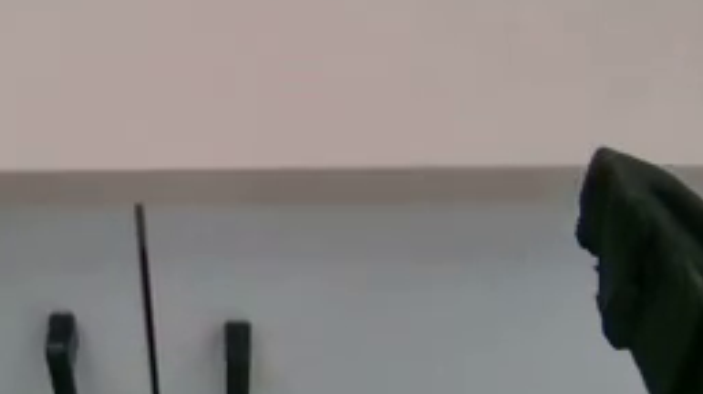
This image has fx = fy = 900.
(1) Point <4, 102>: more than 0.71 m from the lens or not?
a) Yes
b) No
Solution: b
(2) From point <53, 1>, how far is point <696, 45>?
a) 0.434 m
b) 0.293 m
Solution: b
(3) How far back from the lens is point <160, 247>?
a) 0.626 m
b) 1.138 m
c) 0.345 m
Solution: c
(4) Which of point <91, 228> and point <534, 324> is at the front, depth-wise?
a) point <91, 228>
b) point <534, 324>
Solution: a
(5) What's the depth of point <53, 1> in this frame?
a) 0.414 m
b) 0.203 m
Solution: a
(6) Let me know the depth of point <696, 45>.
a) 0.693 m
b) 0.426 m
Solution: b
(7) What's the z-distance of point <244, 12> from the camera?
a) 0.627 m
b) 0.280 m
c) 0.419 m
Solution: c
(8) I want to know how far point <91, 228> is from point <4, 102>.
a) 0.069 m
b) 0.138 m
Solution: a
